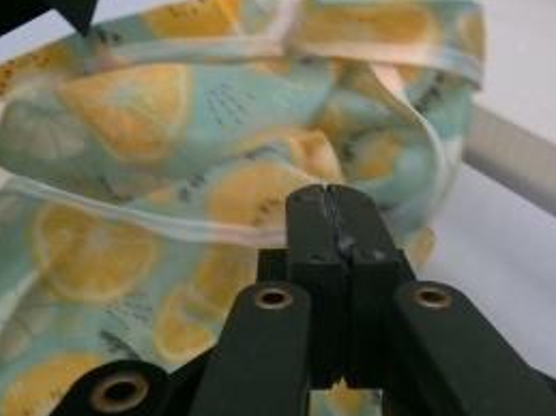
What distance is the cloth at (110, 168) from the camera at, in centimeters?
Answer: 16.9 centimeters, roughly.
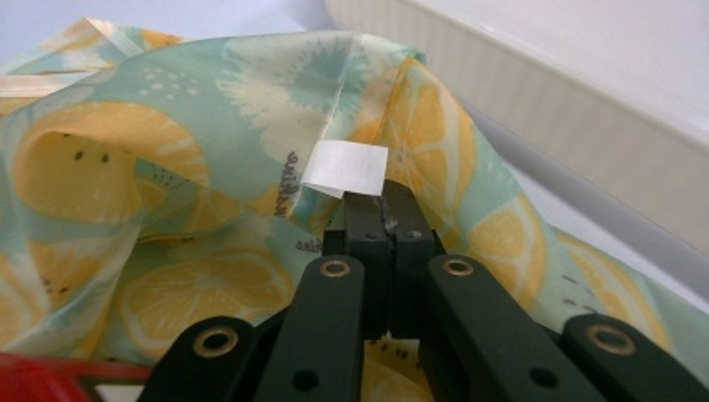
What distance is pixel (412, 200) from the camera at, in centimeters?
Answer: 9.4 centimeters, roughly.
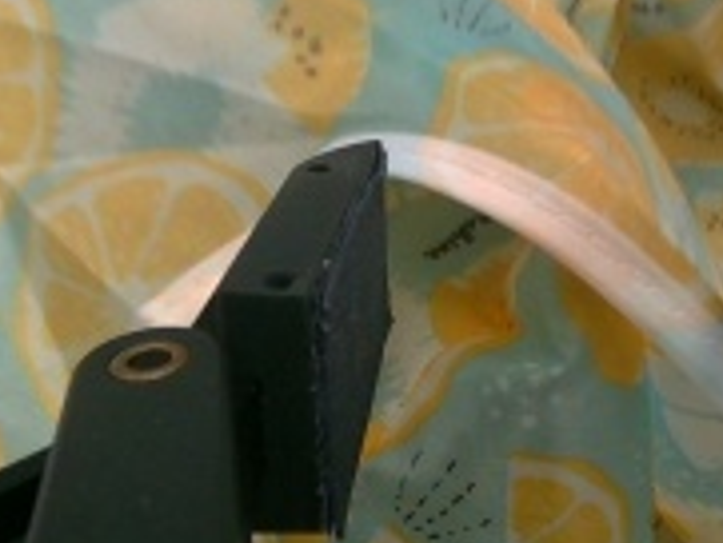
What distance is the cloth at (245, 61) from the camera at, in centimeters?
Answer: 18.6 centimeters, roughly.
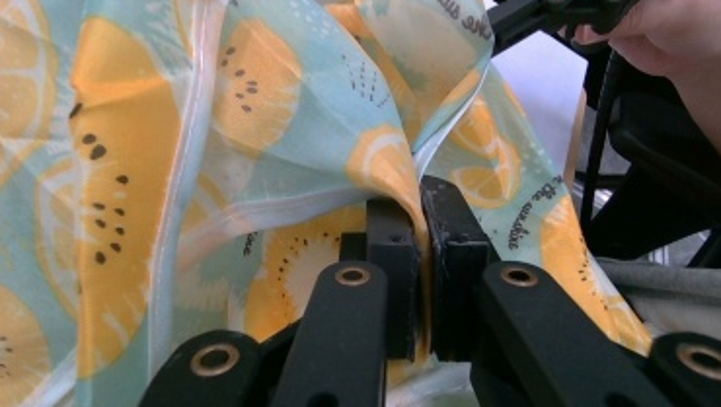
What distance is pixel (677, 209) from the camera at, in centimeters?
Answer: 38.0 centimeters, roughly.
